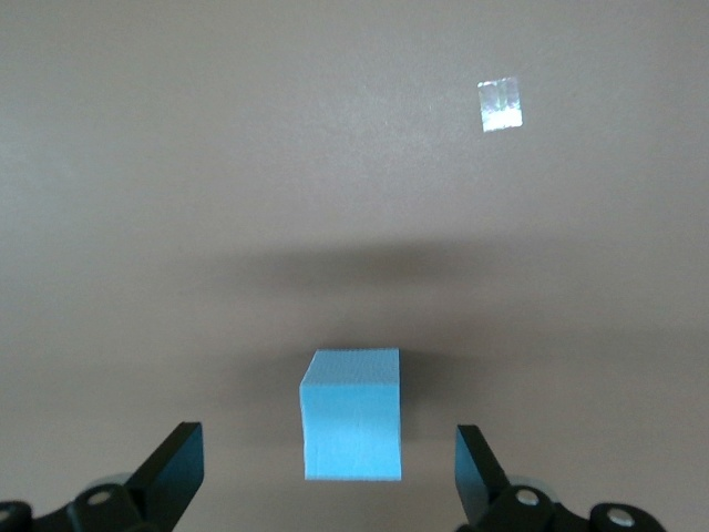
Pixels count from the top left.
Prompt: how far away is the small light sky-blue matte cube near (352, 416) from the camera in this shot
a) 250 millimetres
b) 896 millimetres
c) 473 millimetres
d) 1696 millimetres
Response: a)

Prompt: I want to know how far the spot at pixel (471, 433) is from the camera.
a) 288 millimetres
b) 199 millimetres
c) 95 millimetres
d) 138 millimetres
Response: d)

Prompt: Camera-to-spot at pixel (41, 116) range?
a) 162 millimetres
b) 91 millimetres
c) 51 millimetres
d) 288 millimetres
Response: d)

Prompt: Quick one: depth of the spot at pixel (131, 84)?
a) 278 millimetres
b) 630 millimetres
c) 419 millimetres
Response: a)

Prompt: Could you estimate how far the spot at pixel (83, 232) is from the camera?
a) 304 millimetres
b) 171 millimetres
Response: a)

Prompt: Measure the straight-line distance from the spot at pixel (471, 433) to the small light sky-blue matte cube near (352, 416).
a) 543 millimetres
b) 123 millimetres
c) 258 millimetres
Response: b)

Prompt: Camera-to-spot at pixel (391, 154) range?
a) 148 millimetres
b) 275 millimetres
Response: b)

